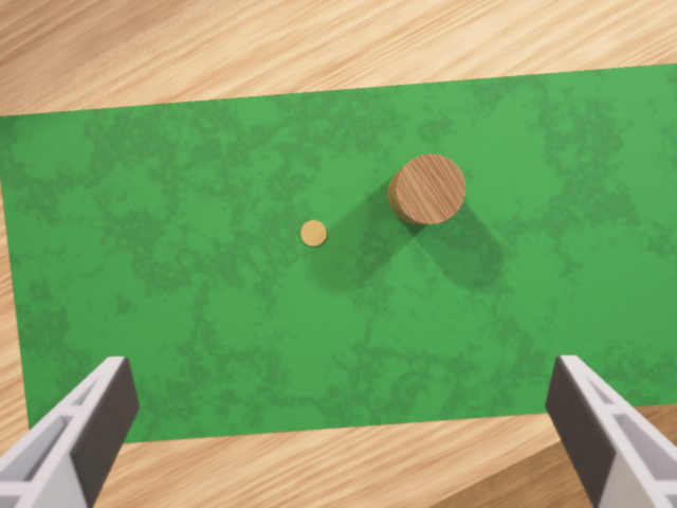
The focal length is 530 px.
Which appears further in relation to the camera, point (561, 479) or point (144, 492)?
point (561, 479)

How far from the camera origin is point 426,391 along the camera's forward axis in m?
0.42

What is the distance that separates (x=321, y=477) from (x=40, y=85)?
0.38m

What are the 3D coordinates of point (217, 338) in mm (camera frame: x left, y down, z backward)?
(97, 67, -423)

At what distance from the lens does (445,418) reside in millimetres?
426

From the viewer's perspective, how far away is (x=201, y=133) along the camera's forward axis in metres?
0.41

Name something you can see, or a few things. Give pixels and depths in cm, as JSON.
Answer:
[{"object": "coin", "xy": [313, 233], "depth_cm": 41.5}, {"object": "cylinder", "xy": [427, 191], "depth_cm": 35.2}]

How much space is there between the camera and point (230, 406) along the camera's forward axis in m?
0.43

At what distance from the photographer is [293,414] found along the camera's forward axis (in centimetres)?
42.7

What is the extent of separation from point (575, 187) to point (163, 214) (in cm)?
32.5

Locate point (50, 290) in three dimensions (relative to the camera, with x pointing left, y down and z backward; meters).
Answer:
(0.230, 0.029, -0.421)

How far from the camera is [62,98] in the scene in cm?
41.3

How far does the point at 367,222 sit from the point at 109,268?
0.21 meters

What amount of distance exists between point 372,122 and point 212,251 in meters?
0.16

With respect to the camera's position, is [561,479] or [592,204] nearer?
[592,204]

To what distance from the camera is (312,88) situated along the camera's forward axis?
411 mm

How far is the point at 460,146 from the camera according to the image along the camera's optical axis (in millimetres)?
412
